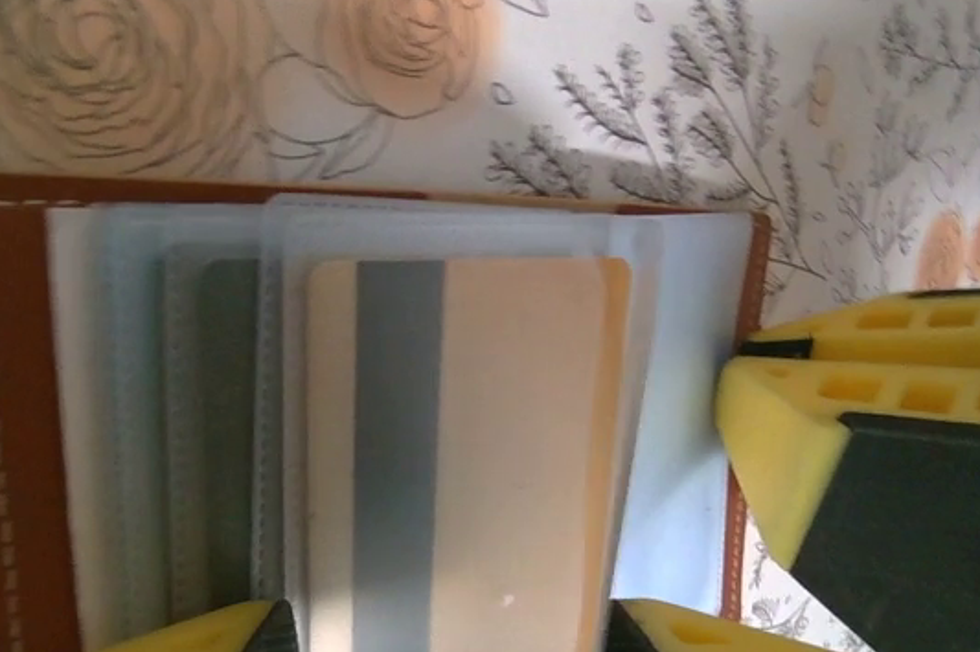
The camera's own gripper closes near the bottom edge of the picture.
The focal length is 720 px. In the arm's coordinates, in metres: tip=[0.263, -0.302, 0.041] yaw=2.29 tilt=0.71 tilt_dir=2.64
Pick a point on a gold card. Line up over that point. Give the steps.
Gold card: at (467, 517)
Where the gripper would land: (404, 599)
Gap right in the image ≈ 0.011 m
Gap up in the image ≈ 0.010 m
Image right, in the arm's axes = (cos(yaw), sin(yaw)) = (cos(2.29), sin(2.29)) = (-0.659, 0.752)
Image up, in the arm's axes = (-sin(yaw), cos(yaw)) = (-0.752, -0.659)
Move = gap right × image right + gap up × image up = 0.011 × (-0.659, 0.752) + 0.010 × (-0.752, -0.659) = (-0.015, 0.002) m
New position = tip + move = (0.263, -0.302) + (-0.015, 0.002) = (0.248, -0.300) m
Distance to move = √((-0.015)² + 0.002²) = 0.015 m
Lined up already (within 0.02 m)? 0.015 < 0.02, so yes
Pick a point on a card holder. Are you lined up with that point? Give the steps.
Card holder: at (17, 425)
Where the gripper would land: (404, 599)
Gap right in the image ≈ -0.043 m
Gap up in the image ≈ 0.032 m
Image right, in the arm's axes = (cos(yaw), sin(yaw)) = (cos(2.29), sin(2.29)) = (-0.659, 0.752)
Image up, in the arm's axes = (-sin(yaw), cos(yaw)) = (-0.752, -0.659)
Move = gap right × image right + gap up × image up = -0.043 × (-0.659, 0.752) + 0.032 × (-0.752, -0.659) = (0.004, -0.053) m
New position = tip + move = (0.263, -0.302) + (0.004, -0.053) = (0.267, -0.355) m
Distance to move = √(0.004² + (-0.053)²) = 0.053 m
Lined up (within 0.02 m)? 0.053 ≥ 0.02, so no
